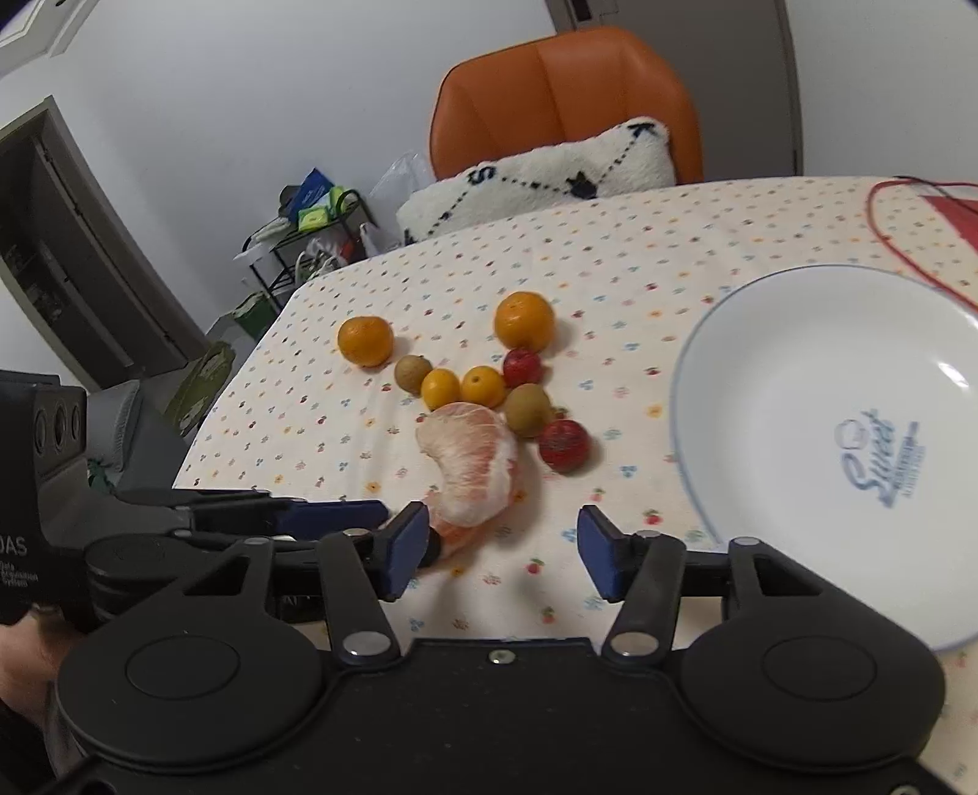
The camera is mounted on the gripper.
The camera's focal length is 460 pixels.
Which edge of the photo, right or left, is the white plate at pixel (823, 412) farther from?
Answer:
left
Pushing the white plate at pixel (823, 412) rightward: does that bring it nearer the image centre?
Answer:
no
